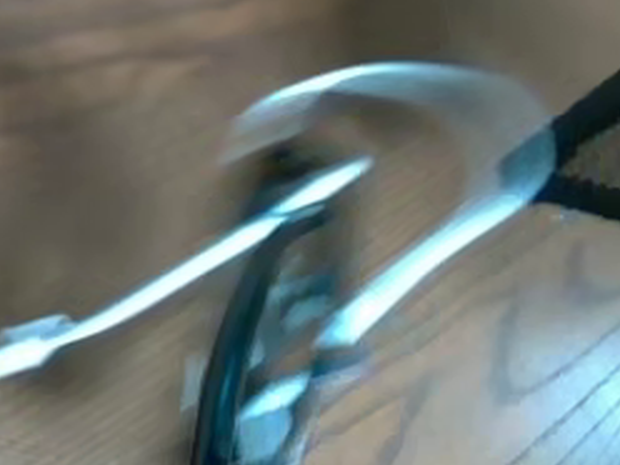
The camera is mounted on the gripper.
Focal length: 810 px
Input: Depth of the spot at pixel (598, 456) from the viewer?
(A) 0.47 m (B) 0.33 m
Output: A
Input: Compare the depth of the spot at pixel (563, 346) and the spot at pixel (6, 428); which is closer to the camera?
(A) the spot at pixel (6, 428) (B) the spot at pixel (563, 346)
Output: A
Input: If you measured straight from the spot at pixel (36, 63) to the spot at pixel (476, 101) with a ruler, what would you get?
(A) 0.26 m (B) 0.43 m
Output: A
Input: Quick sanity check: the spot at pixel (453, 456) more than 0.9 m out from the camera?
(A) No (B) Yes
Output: A
